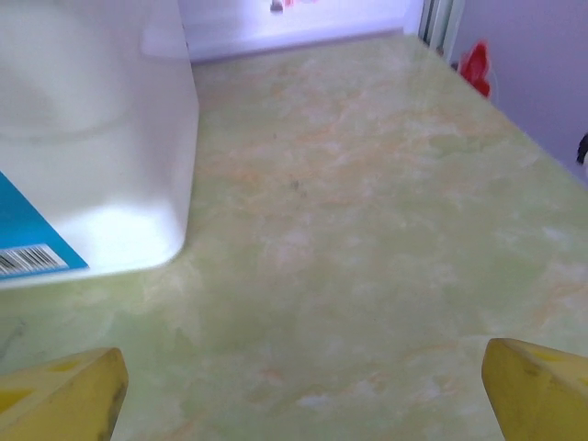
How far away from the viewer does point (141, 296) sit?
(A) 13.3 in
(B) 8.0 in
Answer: (B)
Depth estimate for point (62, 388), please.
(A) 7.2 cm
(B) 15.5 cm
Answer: (A)
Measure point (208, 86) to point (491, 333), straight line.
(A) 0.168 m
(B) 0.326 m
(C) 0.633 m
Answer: (B)
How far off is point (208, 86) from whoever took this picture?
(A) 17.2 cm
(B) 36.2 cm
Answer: (B)
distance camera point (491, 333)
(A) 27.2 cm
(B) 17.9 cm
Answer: (B)
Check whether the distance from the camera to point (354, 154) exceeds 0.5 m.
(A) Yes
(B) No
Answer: (B)
